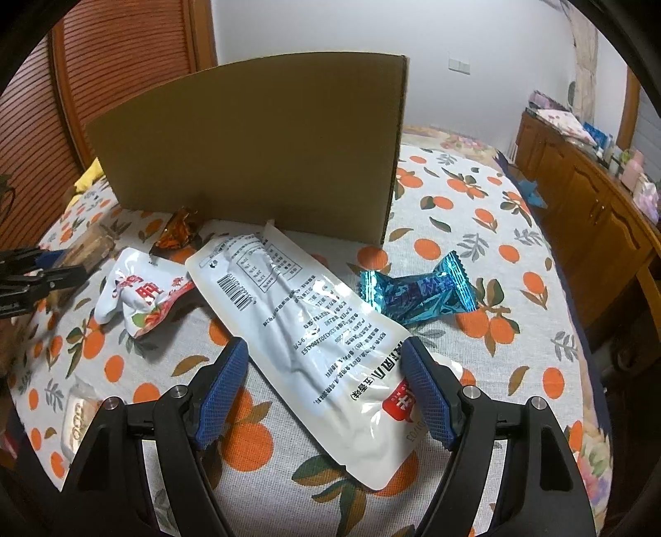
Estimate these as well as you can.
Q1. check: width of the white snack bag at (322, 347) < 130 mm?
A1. Yes.

